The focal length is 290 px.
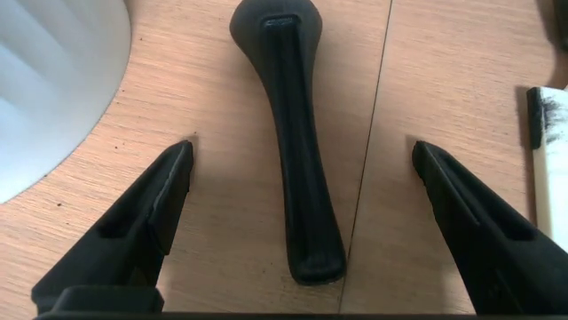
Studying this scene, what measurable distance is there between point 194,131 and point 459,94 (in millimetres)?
151

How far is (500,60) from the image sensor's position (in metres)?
0.168

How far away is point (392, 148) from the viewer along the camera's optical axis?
0.525 feet

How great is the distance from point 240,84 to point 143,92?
5.7 cm

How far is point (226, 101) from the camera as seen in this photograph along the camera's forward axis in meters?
0.168

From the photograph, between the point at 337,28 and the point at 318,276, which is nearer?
the point at 318,276

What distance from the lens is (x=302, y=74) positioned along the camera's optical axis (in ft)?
0.488

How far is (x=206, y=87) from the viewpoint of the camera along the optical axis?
170mm

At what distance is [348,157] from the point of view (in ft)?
0.528

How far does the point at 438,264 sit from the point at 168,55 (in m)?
0.190

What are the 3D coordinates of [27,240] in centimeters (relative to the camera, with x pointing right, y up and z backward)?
(-12.6, -4.0, -14.3)

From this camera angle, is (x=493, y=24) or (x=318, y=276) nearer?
(x=318, y=276)

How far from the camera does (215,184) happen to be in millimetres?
157

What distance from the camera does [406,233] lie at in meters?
0.150

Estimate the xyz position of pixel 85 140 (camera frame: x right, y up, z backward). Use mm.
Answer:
(-109, 11, -160)

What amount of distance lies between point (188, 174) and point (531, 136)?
18.0 cm

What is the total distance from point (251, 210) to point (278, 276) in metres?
0.035

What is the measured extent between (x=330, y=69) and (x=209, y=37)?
0.077 metres

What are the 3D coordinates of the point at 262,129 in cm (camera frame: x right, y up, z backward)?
(-1.2, 1.7, -16.4)

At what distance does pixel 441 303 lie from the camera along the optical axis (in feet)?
0.452
